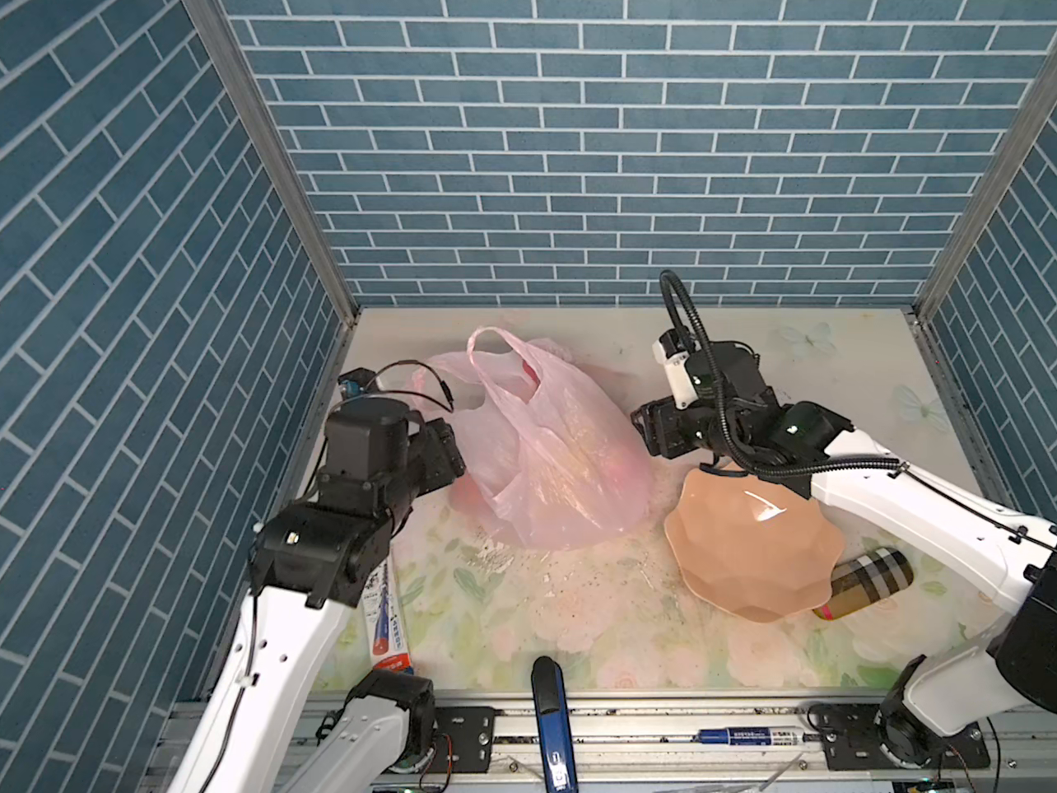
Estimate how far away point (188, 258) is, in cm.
80.1
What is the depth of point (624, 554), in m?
0.912
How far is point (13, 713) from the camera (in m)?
0.565
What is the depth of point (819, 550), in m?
0.909
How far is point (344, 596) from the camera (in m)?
0.463
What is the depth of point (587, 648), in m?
0.827
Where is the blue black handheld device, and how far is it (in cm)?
(548, 688), 77.4 cm
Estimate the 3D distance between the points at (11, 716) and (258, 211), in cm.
70.2
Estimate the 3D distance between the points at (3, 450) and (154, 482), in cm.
19.9
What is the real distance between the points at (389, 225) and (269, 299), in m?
0.246
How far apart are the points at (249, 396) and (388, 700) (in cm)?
53.5
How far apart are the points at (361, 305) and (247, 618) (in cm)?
91.5
